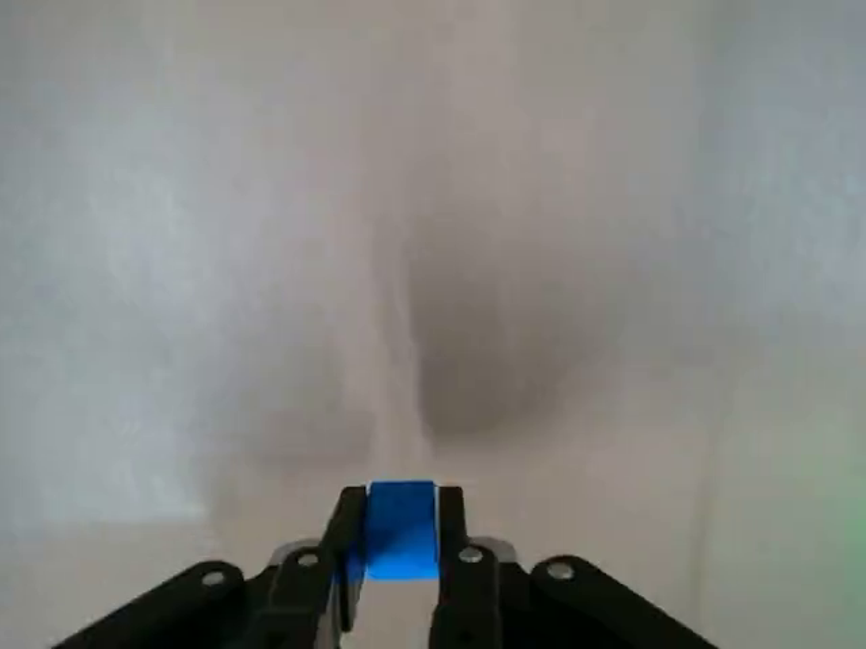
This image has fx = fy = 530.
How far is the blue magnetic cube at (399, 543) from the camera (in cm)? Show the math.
Physical size ~ 2.5 cm
Endpoints: (399, 482), (399, 580)
Apparent size = 580 - 482 = 98 px
Depth = focal length * physical size / apparent size = 530 * 2.5 / 98 = 13.5 cm
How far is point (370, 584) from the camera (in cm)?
21.5
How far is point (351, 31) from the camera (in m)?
0.14
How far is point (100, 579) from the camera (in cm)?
21.6
